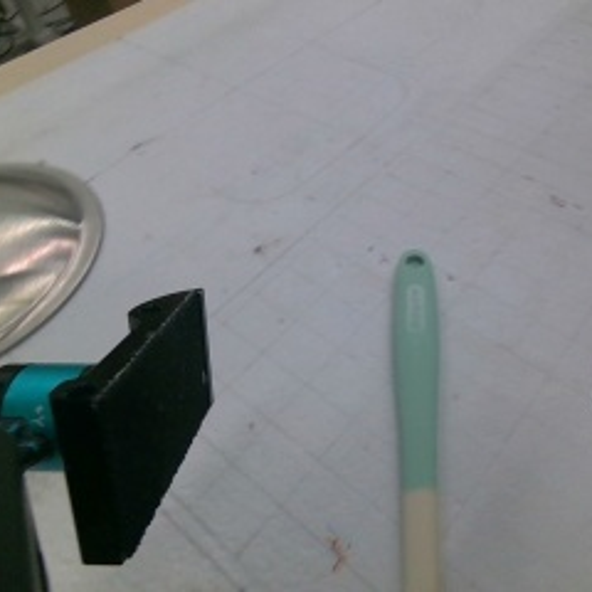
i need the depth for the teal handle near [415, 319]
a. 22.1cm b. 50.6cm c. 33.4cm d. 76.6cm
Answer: a.
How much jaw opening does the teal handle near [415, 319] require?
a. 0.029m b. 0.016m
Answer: b.
